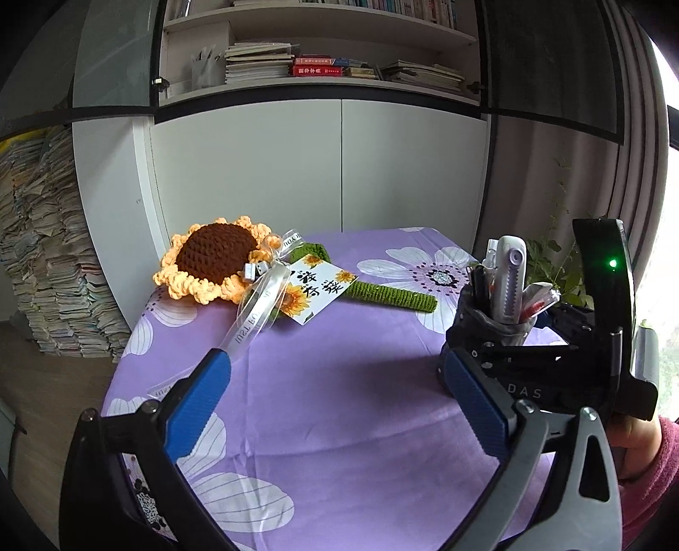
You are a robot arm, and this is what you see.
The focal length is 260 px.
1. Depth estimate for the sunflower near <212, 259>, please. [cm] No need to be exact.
33
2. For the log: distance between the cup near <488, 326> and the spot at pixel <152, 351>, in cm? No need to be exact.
36
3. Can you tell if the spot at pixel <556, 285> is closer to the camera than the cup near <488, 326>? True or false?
False
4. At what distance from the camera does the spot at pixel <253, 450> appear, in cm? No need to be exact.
17
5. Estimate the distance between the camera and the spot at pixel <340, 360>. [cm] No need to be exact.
26
